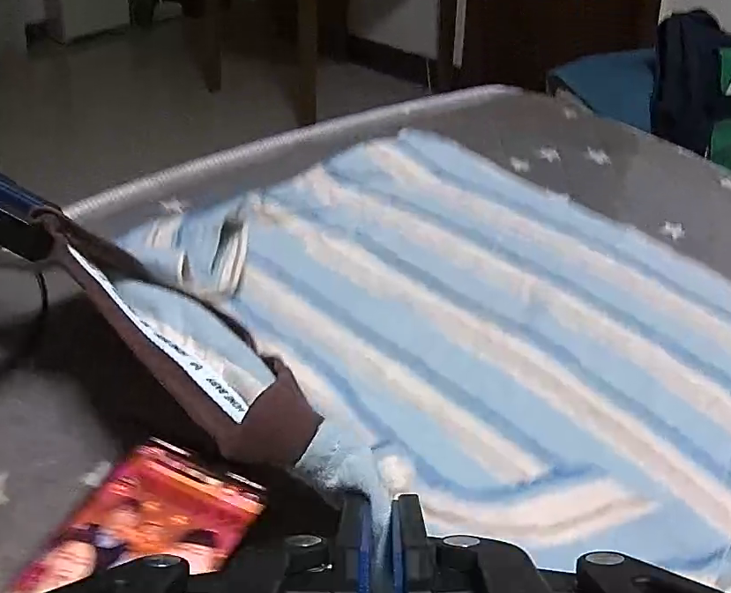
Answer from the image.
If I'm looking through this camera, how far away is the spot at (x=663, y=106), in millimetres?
1327 millimetres
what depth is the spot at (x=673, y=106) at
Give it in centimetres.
131.4 centimetres
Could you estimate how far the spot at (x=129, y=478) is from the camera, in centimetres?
28.3 centimetres
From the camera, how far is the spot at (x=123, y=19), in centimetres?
415.2 centimetres
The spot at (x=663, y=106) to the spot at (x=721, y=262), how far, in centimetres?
101.4 centimetres
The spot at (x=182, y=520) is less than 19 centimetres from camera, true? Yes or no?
No
